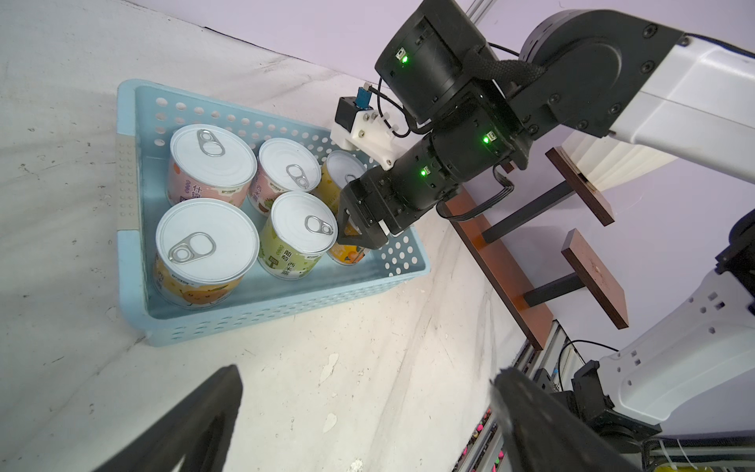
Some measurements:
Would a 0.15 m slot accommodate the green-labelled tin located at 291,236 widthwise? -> Yes
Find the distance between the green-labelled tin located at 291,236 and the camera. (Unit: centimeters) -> Roughly 26.9 cm
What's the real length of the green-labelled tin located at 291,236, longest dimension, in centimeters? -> Roughly 9.6 cm
